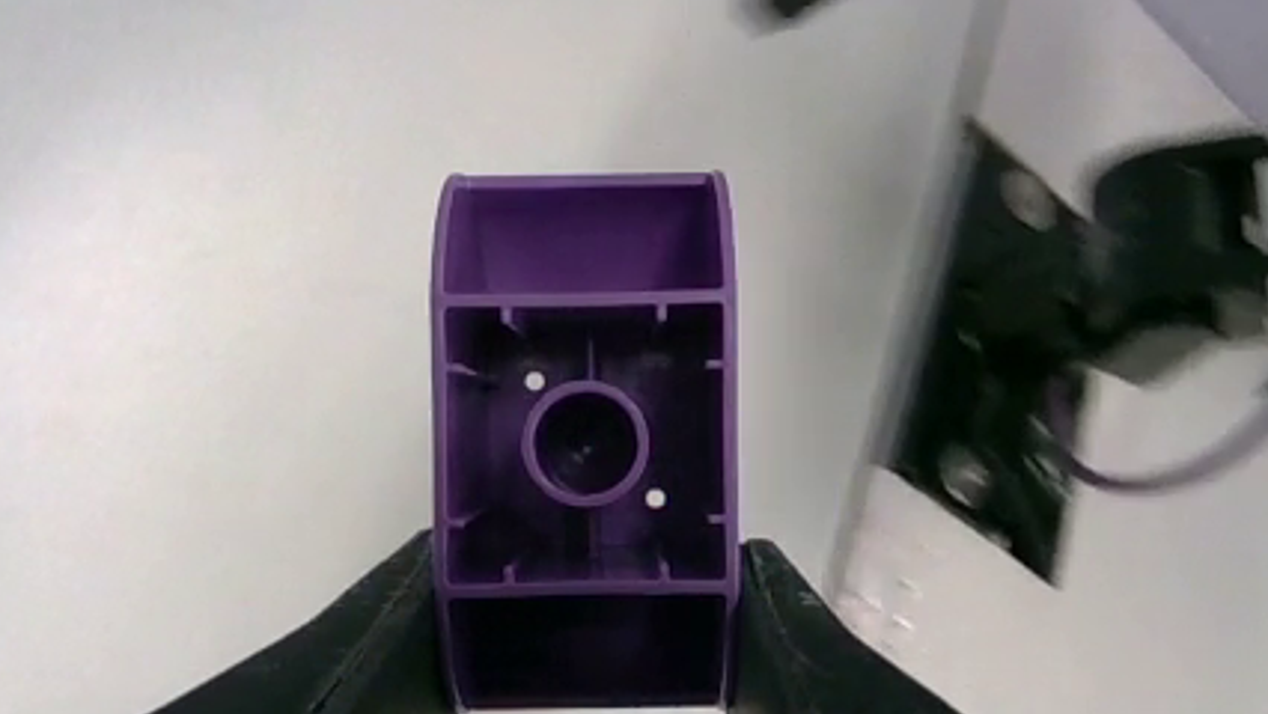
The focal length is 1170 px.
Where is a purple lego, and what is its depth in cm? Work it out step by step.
Pixel: (546, 367)
Opposite edges: (581, 180), (588, 703)
Apparent span = √((588 − 581)² + (703 − 180)²) = 523 px
Real span ≈ 6.2 cm
Depth = focal length × real span ÷ apparent span = 1170 × 6.2 ÷ 523 = 13.9 cm
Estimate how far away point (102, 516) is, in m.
0.326
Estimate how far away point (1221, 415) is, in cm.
67.6
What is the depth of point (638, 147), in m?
0.467
